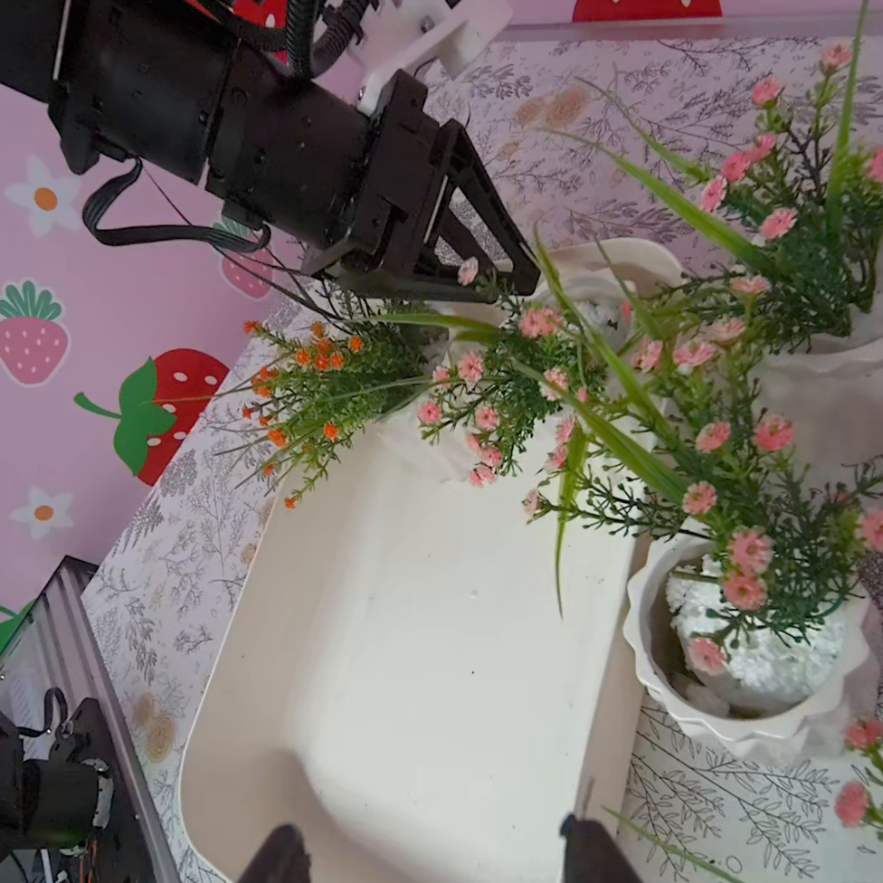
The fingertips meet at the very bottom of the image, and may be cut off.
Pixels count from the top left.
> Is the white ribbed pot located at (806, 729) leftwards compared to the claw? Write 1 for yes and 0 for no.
0
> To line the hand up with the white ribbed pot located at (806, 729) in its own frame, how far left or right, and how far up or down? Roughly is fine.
right 13 cm, then down 7 cm
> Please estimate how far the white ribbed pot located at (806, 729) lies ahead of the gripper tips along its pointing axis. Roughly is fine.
10 cm
